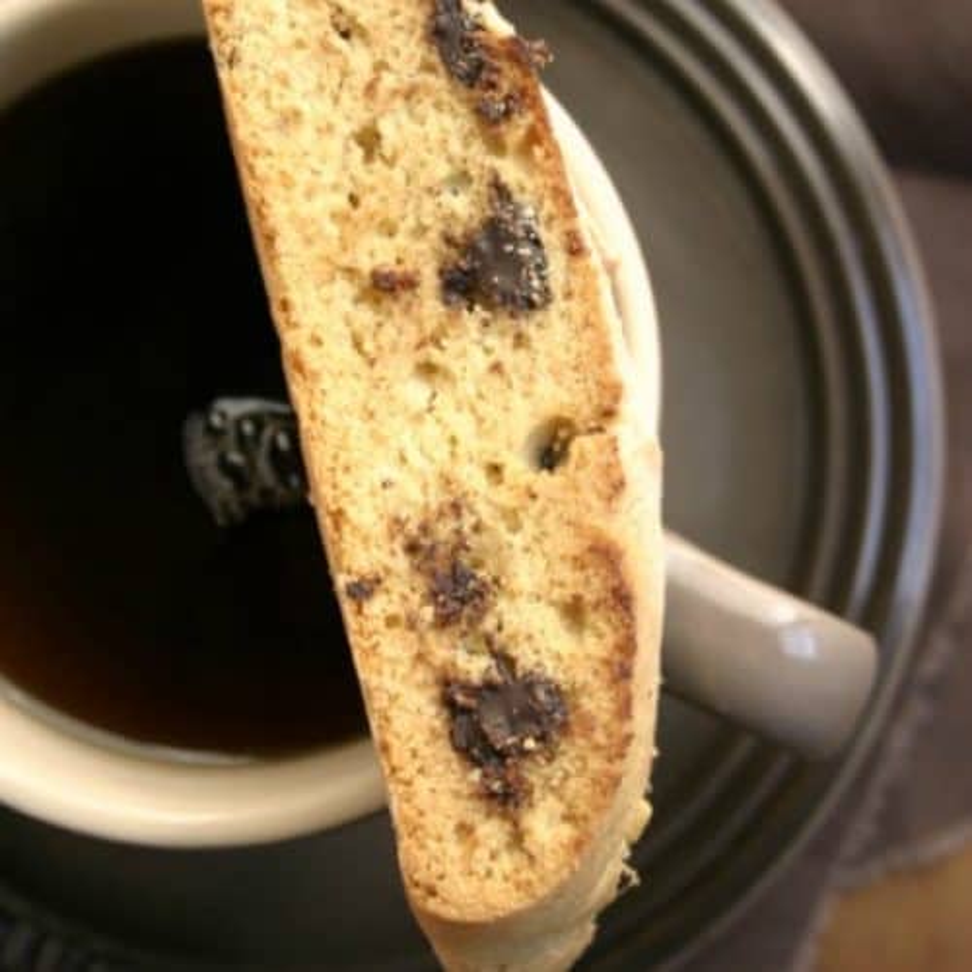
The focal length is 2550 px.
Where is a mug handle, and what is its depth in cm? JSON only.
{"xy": [763, 654], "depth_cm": 28.9}
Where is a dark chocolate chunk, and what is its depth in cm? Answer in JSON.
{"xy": [504, 726], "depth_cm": 26.7}
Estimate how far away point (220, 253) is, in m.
0.347
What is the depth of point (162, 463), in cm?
35.1
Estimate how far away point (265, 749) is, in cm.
33.6
